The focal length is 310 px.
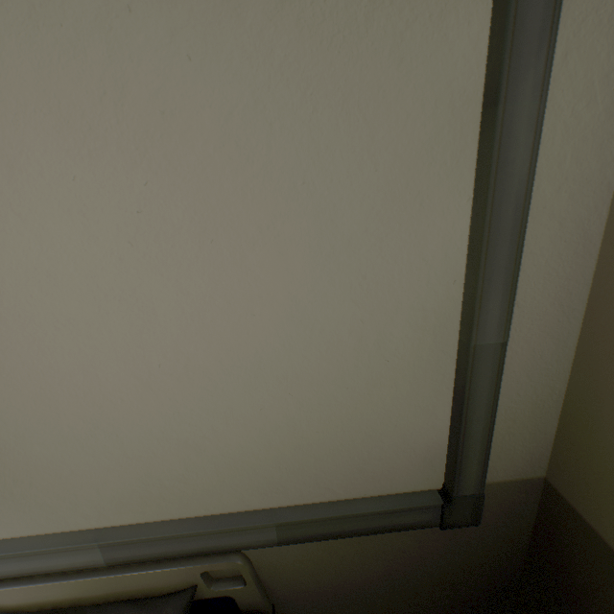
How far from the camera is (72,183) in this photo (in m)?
0.62

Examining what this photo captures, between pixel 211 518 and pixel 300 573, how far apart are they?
0.40 meters

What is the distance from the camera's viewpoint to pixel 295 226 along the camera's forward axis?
26.5 inches

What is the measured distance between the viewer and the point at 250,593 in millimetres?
979

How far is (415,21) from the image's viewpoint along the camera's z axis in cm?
57

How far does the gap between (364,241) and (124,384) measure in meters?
0.68

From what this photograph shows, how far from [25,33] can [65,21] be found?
0.24ft

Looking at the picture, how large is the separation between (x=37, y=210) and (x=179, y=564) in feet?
3.38

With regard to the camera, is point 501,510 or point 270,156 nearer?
point 270,156

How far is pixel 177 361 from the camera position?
755 mm

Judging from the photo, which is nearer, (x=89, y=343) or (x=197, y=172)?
(x=197, y=172)

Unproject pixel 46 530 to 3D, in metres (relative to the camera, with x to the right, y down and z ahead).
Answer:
(-0.76, 0.65, 0.90)

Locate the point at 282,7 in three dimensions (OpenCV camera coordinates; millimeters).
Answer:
(-44, -536, 549)

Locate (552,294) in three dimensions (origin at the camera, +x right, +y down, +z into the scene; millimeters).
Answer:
(613, -32, 768)

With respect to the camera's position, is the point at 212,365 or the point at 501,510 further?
the point at 501,510

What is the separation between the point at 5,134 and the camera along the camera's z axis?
0.58 m

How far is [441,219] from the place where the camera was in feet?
2.26

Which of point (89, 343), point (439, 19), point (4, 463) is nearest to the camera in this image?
point (439, 19)

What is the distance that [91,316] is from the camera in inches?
27.7

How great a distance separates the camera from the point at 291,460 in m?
0.88

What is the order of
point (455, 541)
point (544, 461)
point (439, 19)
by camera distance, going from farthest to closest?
point (455, 541)
point (544, 461)
point (439, 19)

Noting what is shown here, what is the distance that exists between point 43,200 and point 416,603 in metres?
1.69

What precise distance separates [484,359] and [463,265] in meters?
0.24
